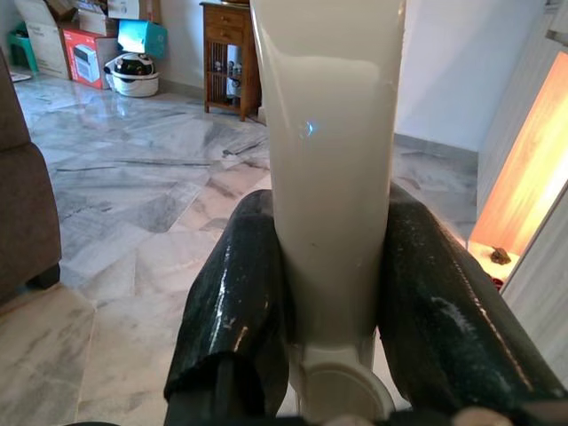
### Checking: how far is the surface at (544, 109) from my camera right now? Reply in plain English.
Looking through the camera, the surface at (544, 109) is about 1174mm away.

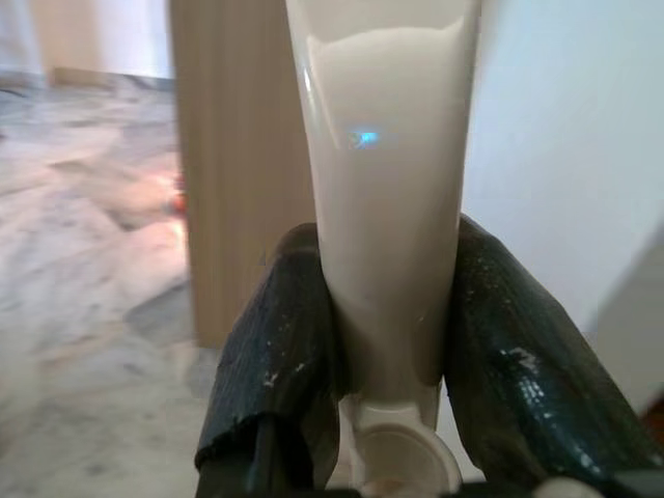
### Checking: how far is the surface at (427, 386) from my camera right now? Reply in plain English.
Looking through the camera, the surface at (427, 386) is about 70mm away.

